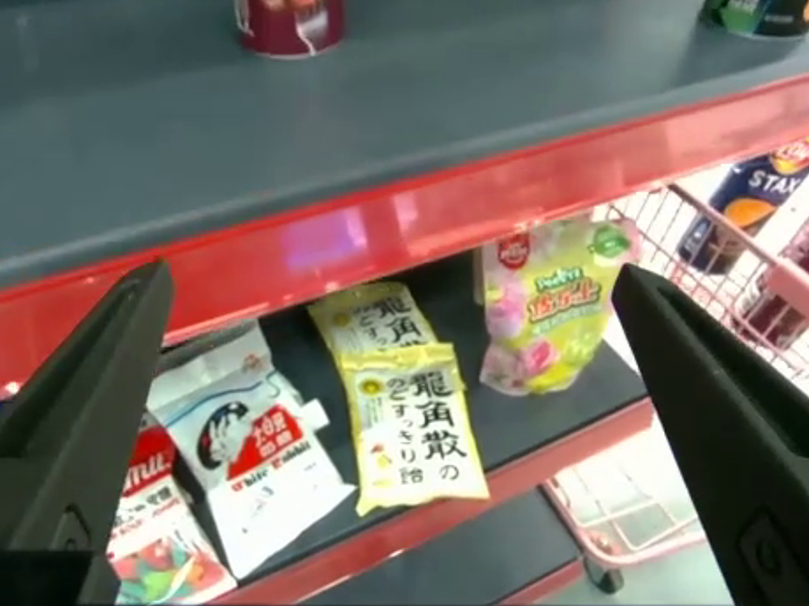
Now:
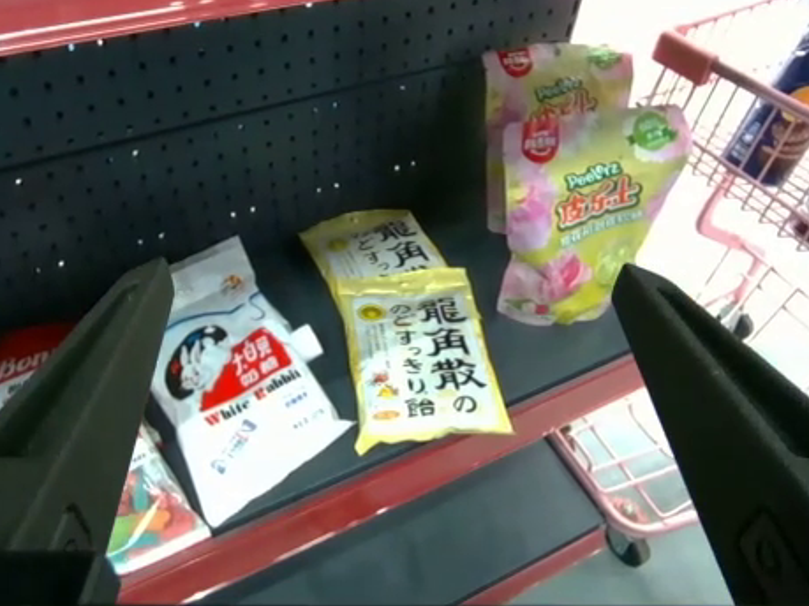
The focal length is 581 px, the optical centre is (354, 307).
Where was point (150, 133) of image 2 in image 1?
hidden
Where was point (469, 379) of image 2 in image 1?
[453, 449]
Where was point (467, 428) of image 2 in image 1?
[451, 494]
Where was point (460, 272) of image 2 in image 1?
[448, 347]
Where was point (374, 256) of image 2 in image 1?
[373, 331]
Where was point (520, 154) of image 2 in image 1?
[497, 262]
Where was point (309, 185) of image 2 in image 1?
hidden
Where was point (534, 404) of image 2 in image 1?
[510, 468]
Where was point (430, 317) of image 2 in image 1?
[421, 391]
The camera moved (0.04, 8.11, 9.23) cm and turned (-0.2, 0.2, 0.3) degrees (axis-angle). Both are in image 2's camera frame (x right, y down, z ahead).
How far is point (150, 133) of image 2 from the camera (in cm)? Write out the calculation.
In image 1: hidden, so can't triangulate
Depth by eye: about 51.4 cm
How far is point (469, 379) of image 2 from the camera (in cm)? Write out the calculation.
In image 1: (453, 449)
Lens distortion: small
With the camera's turn undone = (453, 449) rotated by (0.2, -0.2, -0.3) degrees = (452, 446)
Parallax in y = 446 - 379 = 67 px
Pixels from centre = 446 - 307 = 139 px
Depth = (focal length * move down - pixels from centre * move ahead) / parallax = (581 * 8.11 - 139 * 9.23) / 67 = (4711.91 - 1282.97) / 67 = 3428.94 / 67 = 51.2 cm
